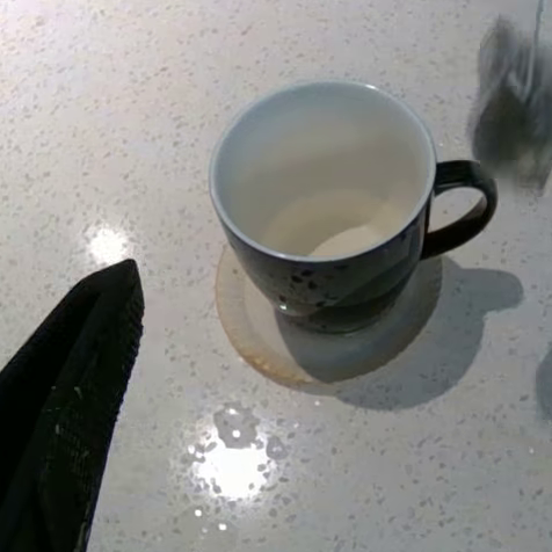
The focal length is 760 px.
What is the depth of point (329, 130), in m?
0.330
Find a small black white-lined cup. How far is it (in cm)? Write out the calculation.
Location: (328, 176)
Edges: (244, 268), (421, 121)
Size in the image = √((421 - 244)² + (268 - 121)²) = 230 px
Physical size ≈ 9.5 cm
Distance = focal length × physical size / size in the image = 760 × 9.5 / 230 = 31.4 cm
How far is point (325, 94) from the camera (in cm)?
32.4
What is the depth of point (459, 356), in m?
0.374
